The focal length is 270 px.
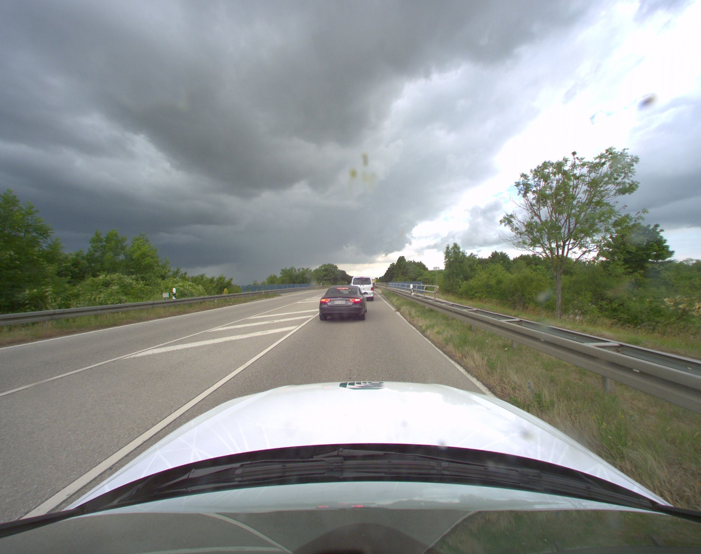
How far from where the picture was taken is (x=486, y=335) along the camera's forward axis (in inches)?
260

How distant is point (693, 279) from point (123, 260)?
92.7ft

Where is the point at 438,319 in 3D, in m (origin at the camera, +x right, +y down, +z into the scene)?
(2.86, 1.36, 8.67)

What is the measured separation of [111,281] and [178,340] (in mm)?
13232

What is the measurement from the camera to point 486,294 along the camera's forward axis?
18122mm

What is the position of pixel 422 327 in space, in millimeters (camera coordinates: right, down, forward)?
(2206, 1536, 8189)

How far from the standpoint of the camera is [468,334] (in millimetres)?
6425

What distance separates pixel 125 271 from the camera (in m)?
18.2

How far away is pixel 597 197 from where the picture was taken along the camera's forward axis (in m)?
9.27

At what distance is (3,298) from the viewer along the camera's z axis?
399 inches

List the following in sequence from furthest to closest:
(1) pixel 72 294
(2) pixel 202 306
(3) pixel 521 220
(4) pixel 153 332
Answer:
(2) pixel 202 306, (1) pixel 72 294, (3) pixel 521 220, (4) pixel 153 332

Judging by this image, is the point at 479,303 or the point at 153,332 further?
the point at 479,303

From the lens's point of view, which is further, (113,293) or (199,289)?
(199,289)

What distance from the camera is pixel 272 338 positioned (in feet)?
24.7

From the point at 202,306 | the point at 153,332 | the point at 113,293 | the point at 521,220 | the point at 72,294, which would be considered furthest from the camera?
the point at 202,306

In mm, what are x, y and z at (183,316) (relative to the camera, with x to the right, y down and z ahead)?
(-7918, 1877, 13132)

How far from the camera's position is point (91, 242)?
17614mm

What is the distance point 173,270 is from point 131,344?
1679cm

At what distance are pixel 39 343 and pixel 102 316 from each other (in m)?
6.19

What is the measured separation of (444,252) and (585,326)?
60.0 ft

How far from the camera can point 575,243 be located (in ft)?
31.4

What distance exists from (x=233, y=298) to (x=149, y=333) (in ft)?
43.8
